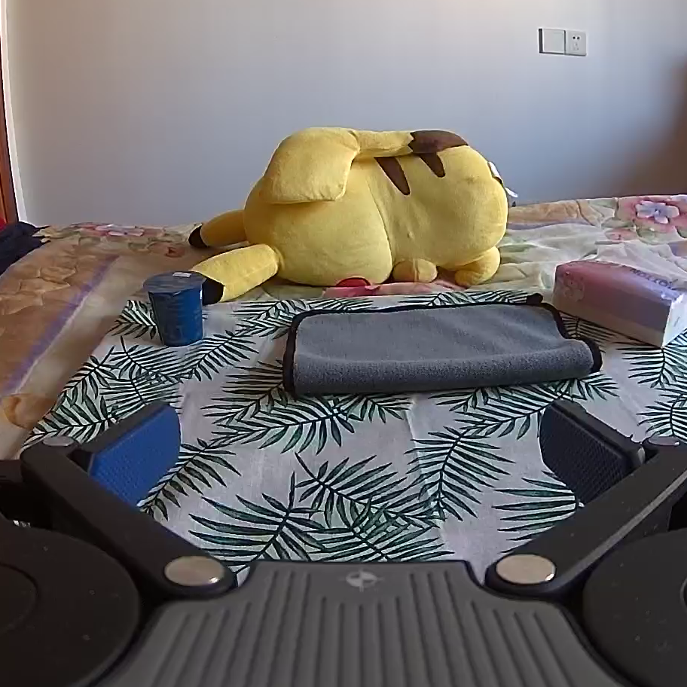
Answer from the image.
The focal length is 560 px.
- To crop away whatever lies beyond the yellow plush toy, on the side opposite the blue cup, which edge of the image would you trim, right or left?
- Right
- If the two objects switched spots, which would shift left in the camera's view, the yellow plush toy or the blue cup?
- The yellow plush toy
